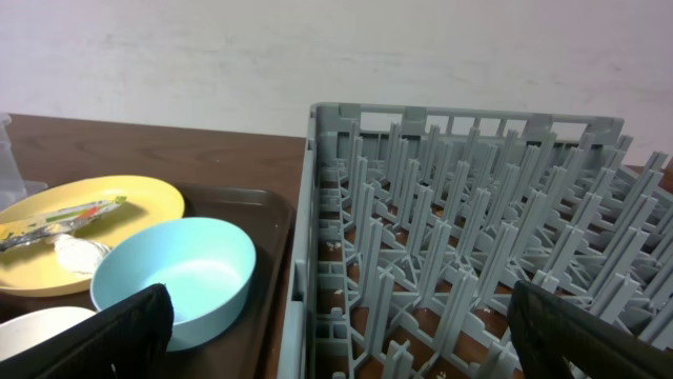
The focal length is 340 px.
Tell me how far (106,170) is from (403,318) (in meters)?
0.44

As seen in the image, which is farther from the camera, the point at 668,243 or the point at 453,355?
the point at 668,243

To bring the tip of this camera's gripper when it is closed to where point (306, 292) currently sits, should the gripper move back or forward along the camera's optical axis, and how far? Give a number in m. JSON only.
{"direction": "forward", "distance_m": 0.111}

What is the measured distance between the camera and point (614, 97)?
0.55 m

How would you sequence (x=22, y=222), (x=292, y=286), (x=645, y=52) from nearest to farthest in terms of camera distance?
(x=292, y=286) → (x=22, y=222) → (x=645, y=52)

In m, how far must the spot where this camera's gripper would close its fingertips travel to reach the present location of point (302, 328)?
0.08

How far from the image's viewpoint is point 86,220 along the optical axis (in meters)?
0.34

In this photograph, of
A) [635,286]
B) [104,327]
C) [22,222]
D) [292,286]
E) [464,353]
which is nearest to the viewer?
[104,327]

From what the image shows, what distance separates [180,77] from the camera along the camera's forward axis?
568 millimetres

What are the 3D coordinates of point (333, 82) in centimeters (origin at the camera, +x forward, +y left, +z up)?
(55.5, -0.1, 17.1)

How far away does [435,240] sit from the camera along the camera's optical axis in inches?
10.51

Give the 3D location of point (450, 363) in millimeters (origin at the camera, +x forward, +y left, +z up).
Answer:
(253, -87, -131)

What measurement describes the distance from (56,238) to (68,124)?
38.5cm

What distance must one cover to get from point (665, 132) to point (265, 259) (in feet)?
2.26

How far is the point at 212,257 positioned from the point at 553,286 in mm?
270

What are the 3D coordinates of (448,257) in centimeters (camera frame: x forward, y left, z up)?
(35.0, -11.8, -7.1)

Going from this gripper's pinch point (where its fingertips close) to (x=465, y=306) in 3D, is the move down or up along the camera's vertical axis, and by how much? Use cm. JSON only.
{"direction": "down", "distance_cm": 4.4}

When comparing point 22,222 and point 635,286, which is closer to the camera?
point 635,286

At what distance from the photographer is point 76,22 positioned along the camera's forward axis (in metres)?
0.54

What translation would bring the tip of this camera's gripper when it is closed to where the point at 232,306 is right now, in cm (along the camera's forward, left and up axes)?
(15.6, 7.4, -5.3)

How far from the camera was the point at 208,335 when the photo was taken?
25.1 cm

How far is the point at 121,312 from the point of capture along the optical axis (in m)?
0.07

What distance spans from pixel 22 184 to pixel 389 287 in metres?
0.44

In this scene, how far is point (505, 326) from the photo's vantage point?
0.29 m

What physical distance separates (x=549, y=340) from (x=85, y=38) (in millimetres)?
712

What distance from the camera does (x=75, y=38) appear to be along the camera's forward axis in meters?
0.55

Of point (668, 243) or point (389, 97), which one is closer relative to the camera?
point (668, 243)
